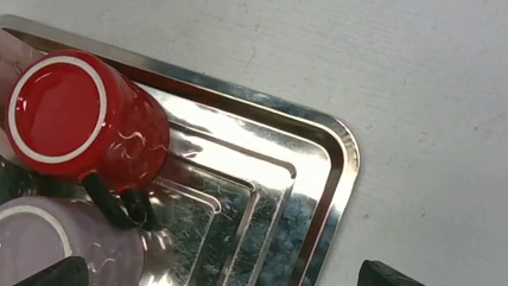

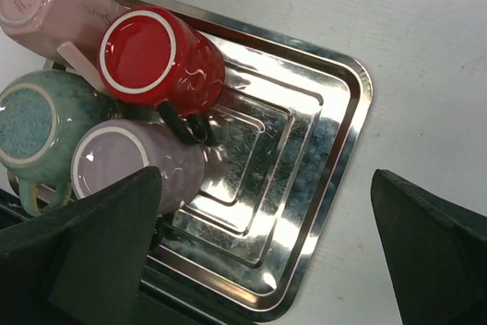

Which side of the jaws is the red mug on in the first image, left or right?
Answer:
left
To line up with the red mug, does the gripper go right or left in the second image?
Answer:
left
